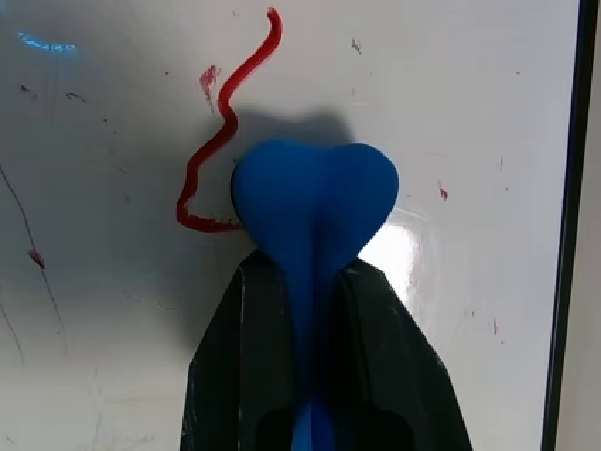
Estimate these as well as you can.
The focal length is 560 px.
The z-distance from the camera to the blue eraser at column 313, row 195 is 11.3 cm.
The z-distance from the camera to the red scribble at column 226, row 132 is 11.6 cm.
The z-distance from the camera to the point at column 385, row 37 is 11.9 cm.
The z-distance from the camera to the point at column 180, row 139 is 11.3 cm.
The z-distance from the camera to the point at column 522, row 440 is 17.0 cm.
